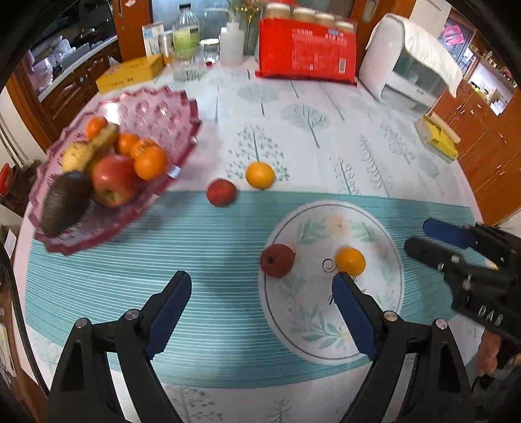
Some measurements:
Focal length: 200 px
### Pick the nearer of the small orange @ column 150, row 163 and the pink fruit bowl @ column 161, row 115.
the small orange

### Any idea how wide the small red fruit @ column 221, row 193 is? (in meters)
roughly 0.034 m

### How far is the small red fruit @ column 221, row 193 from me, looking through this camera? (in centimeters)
roughly 21.5 cm

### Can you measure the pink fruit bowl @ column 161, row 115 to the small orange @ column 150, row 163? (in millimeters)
roughly 118 mm

